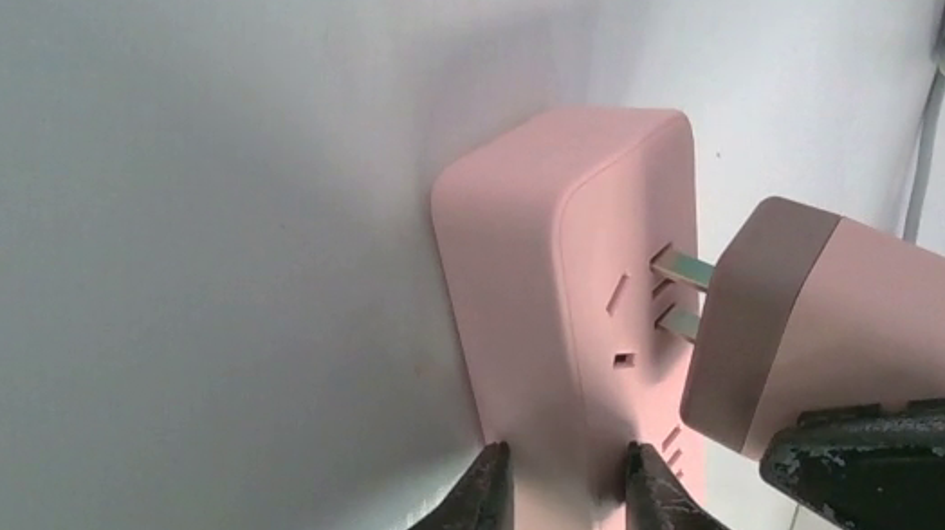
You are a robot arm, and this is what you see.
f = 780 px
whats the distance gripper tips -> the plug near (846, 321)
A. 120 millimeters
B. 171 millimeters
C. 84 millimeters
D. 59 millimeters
D.

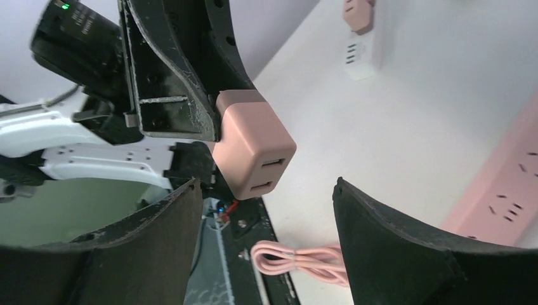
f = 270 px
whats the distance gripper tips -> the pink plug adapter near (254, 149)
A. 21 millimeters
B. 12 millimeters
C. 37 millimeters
C.

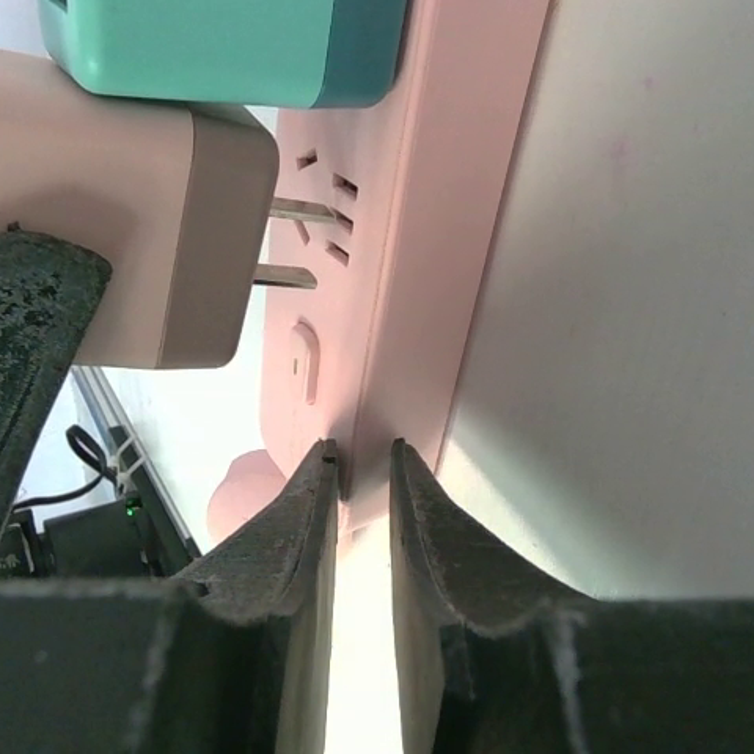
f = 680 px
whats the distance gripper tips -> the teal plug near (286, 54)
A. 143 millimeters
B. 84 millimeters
B.

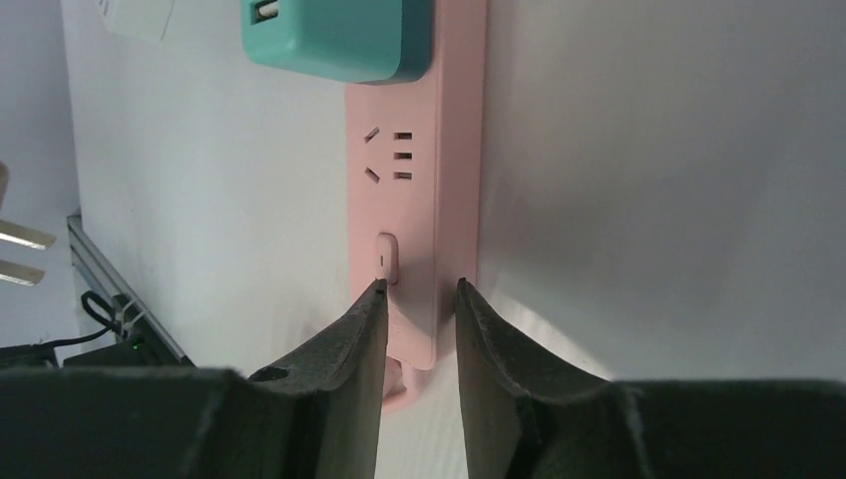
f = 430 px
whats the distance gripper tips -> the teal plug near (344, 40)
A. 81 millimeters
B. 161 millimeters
A.

